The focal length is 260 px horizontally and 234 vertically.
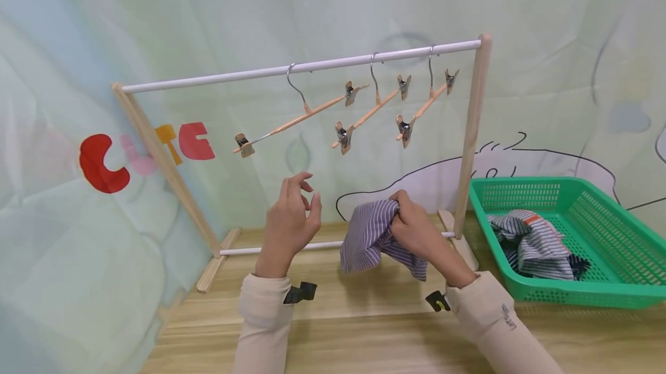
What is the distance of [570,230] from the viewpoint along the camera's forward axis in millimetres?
568

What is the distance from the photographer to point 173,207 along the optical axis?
54.6cm

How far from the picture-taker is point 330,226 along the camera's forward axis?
2.421ft

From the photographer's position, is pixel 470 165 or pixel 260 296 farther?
pixel 470 165

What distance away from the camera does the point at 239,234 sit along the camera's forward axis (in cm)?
73.5

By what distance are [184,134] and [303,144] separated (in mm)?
266

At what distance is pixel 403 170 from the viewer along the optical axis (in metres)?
0.63

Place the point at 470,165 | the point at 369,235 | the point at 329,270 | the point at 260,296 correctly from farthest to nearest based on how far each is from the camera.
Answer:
1. the point at 329,270
2. the point at 470,165
3. the point at 369,235
4. the point at 260,296

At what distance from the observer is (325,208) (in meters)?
0.71

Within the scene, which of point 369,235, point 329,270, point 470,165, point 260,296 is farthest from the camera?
point 329,270

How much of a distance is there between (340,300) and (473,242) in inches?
13.54

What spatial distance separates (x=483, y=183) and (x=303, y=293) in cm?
53.4

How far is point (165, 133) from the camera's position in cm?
54.7

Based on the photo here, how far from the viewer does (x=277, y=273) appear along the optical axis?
35.1 cm

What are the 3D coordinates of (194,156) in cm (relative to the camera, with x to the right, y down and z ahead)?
(-32.5, -8.1, 62.1)

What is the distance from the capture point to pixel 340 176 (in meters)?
0.66

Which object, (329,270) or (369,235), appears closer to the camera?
(369,235)

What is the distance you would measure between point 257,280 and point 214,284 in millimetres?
305

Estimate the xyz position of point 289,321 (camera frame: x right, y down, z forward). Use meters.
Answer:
(-0.058, 0.202, 0.351)

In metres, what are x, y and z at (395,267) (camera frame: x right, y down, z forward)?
(0.138, 0.194, 0.556)

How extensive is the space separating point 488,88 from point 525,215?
301mm

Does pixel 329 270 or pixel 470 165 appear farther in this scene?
pixel 329 270

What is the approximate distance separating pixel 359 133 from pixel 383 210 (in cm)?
25.3
